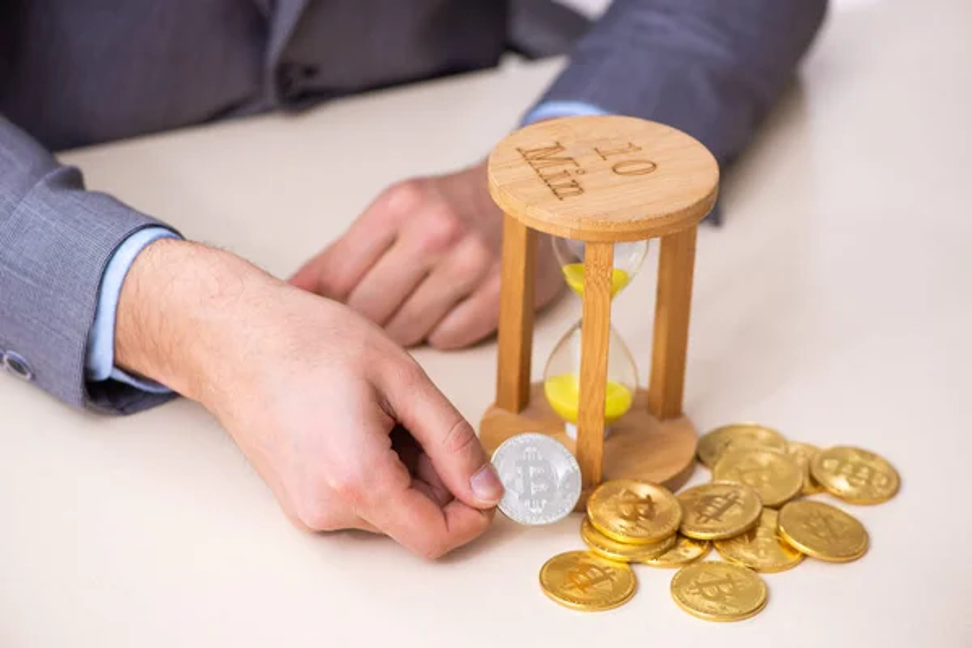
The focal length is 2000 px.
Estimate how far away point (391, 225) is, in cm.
97.2
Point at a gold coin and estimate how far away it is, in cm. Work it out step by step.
Location: (587, 580)
Opposite edges: (540, 575), (634, 587)
Size in the image = sqrt((634 - 540)^2 + (587 - 575)^2) = 95 px
True size: about 3.9 cm
Depth = focal length * true size / size in the image = 2000 * 3.9 / 95 = 82.1 cm
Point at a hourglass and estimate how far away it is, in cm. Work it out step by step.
Location: (600, 263)
Opposite edges: (584, 499), (600, 117)
Size in the image = sqrt((600 - 584)^2 + (499 - 117)^2) = 382 px
True size: about 16.5 cm
Depth = focal length * true size / size in the image = 2000 * 16.5 / 382 = 86.4 cm
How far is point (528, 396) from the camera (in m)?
0.913
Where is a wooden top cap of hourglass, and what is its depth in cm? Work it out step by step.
Location: (603, 179)
Opposite edges: (490, 174), (718, 183)
Size in the image = sqrt((718 - 490)^2 + (183 - 174)^2) = 228 px
True size: about 9.5 cm
Depth = focal length * true size / size in the image = 2000 * 9.5 / 228 = 83.3 cm
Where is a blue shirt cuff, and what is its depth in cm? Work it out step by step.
Location: (109, 311)
Opposite edges: (106, 379), (133, 234)
Size in the image = sqrt((133 - 106)^2 + (379 - 234)^2) = 147 px
True size: about 6.7 cm
Depth = focal length * true size / size in the image = 2000 * 6.7 / 147 = 91.2 cm
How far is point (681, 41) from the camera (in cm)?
114.2
